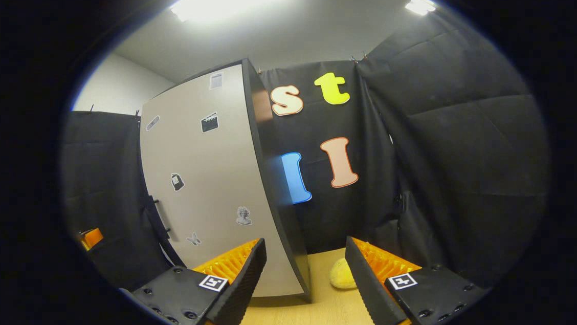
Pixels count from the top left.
### Camera-wise, point (442, 201) or point (325, 247), which is closer? Answer in a sentence.
Between point (442, 201) and point (325, 247), the one more in the foreground is point (442, 201).

### i need the depth for point (362, 227)
Answer in metres. Answer in a sentence.
Point (362, 227) appears at a camera distance of 0.88 metres.

### Range to point (239, 105), in metres? Answer in a sentence.
The picture puts point (239, 105) at a depth of 0.35 metres.

